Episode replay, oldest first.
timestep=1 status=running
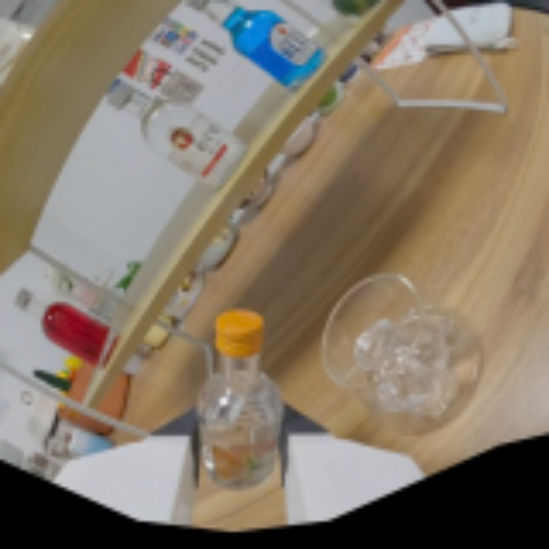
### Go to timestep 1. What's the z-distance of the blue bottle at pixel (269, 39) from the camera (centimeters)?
14cm

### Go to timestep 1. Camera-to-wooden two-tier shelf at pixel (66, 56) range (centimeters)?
13cm

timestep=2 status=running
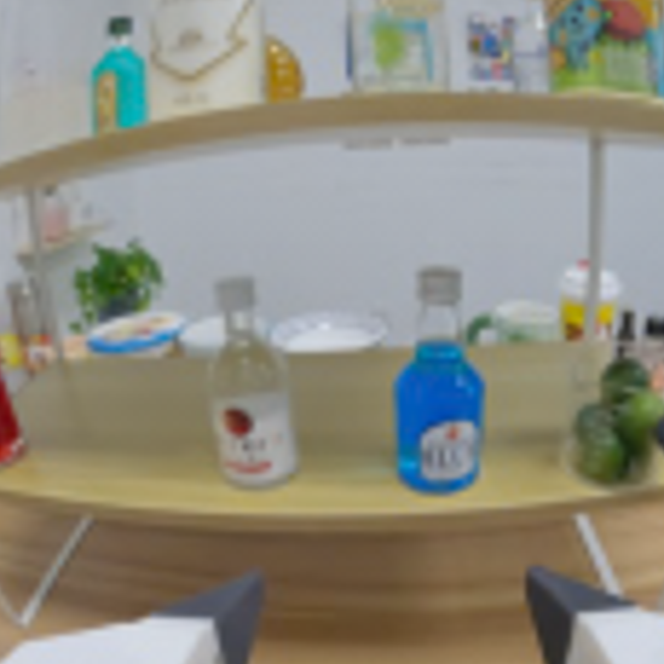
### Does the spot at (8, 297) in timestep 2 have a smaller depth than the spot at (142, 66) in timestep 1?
Yes

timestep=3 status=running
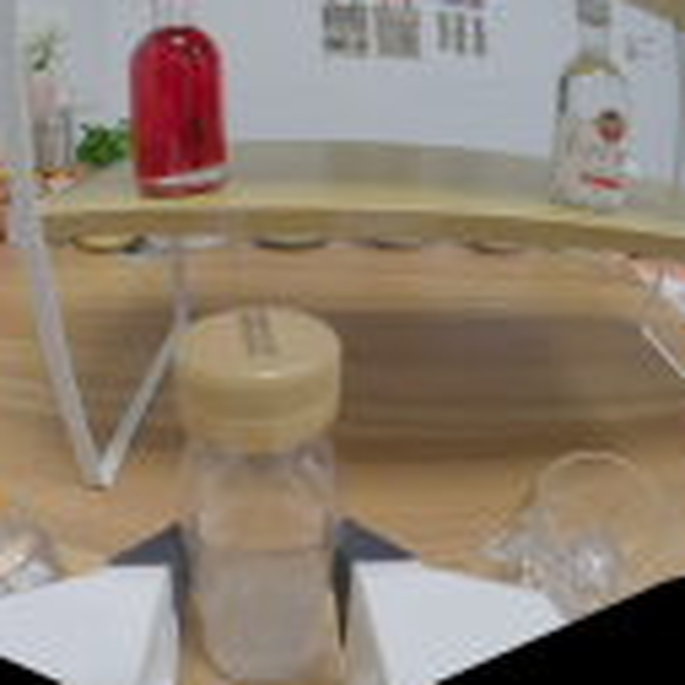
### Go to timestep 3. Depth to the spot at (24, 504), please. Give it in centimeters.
21cm

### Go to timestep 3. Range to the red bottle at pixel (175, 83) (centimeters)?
15cm

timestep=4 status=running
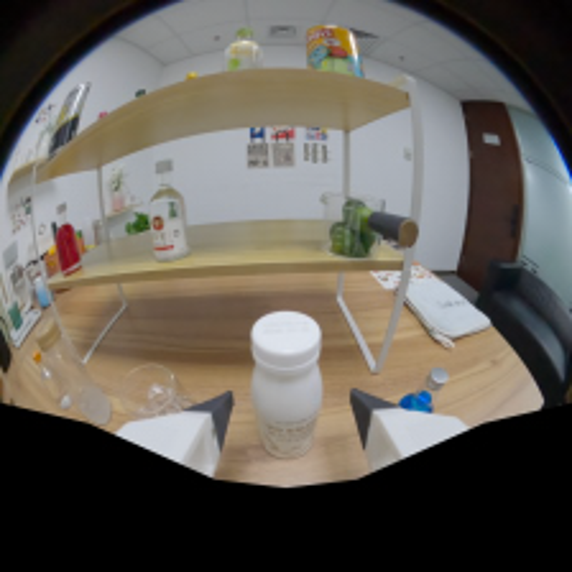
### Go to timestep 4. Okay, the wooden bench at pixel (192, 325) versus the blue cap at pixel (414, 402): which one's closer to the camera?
The blue cap

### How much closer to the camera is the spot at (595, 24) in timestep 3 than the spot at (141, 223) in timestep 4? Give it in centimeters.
103cm

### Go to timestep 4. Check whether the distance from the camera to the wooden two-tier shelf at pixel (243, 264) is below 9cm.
No

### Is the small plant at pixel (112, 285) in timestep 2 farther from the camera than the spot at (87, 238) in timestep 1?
No

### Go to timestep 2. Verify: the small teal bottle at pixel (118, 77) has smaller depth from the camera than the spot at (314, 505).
No

